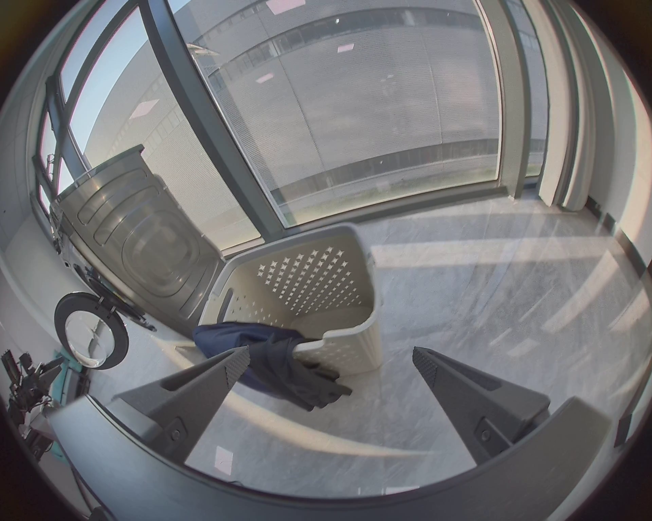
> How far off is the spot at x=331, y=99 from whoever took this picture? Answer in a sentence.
Relative to the camera, the spot at x=331, y=99 sits at a depth of 61.6 centimetres.
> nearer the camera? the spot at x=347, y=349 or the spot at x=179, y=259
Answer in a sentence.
For the spot at x=347, y=349 versus the spot at x=179, y=259, closer to the camera is the spot at x=347, y=349.
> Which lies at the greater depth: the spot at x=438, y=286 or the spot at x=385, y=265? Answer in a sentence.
Between the spot at x=438, y=286 and the spot at x=385, y=265, the more distant from the lens is the spot at x=385, y=265.
